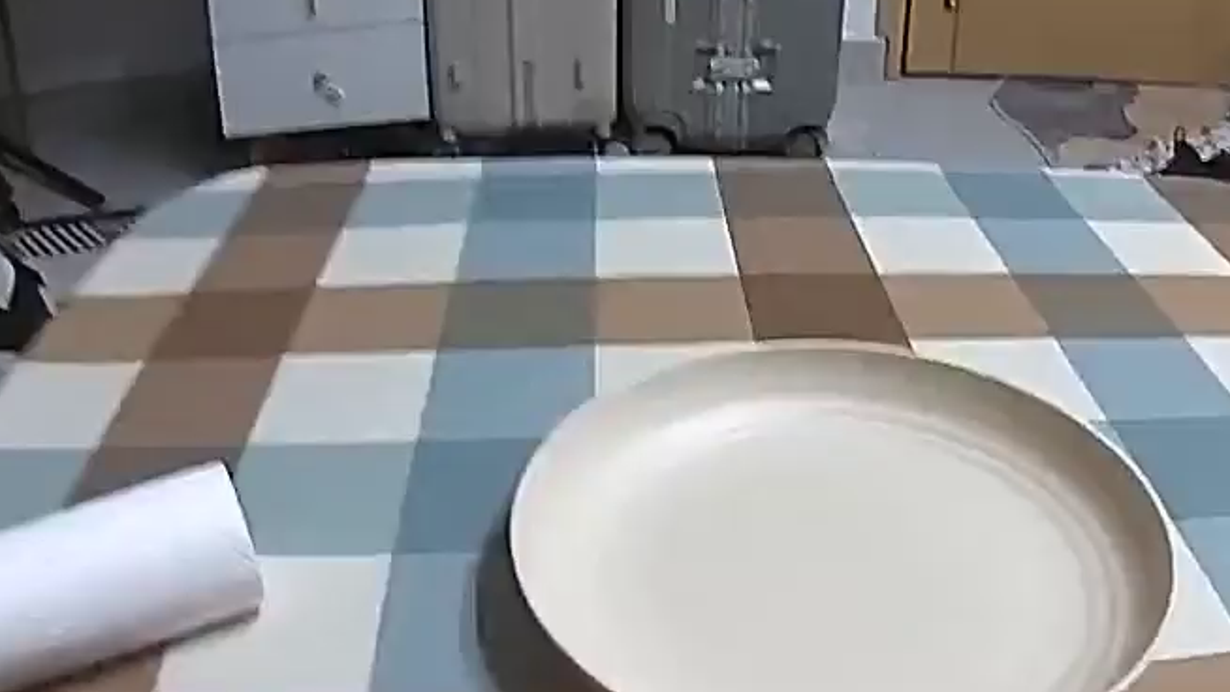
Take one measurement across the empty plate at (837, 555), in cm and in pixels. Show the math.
Real size: about 19.0 cm
Opposite edges: (507, 547), (1174, 584)
Size in the image = sqrt((1174 - 507)^2 + (584 - 547)^2) = 668 px
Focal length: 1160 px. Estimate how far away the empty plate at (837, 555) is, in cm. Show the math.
Depth = focal length * real size / size in the image = 1160 * 19.0 / 668 = 33.0 cm
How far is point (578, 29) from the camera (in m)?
1.726
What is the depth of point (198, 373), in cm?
43.1
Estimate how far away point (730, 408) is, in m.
0.397
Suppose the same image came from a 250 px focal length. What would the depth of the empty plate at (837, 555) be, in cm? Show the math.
Depth = focal length * real size / size in the image = 250 * 19.0 / 668 = 7.1 cm
